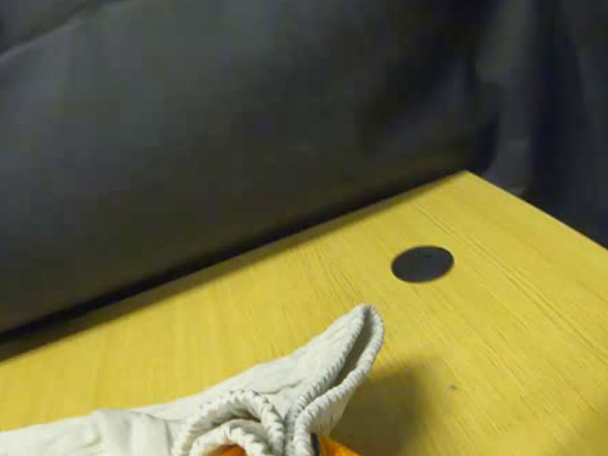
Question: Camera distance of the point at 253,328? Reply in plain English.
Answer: Approximately 36.7cm.

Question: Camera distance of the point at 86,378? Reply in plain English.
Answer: Approximately 35.5cm.

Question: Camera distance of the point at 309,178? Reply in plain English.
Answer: Approximately 44.5cm.

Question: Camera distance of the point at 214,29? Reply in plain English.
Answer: Approximately 35.1cm.

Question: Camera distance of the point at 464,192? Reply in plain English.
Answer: Approximately 47.5cm.

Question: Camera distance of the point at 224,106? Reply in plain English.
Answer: Approximately 38.2cm.

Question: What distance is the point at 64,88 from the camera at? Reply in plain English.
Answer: Around 32.6cm.

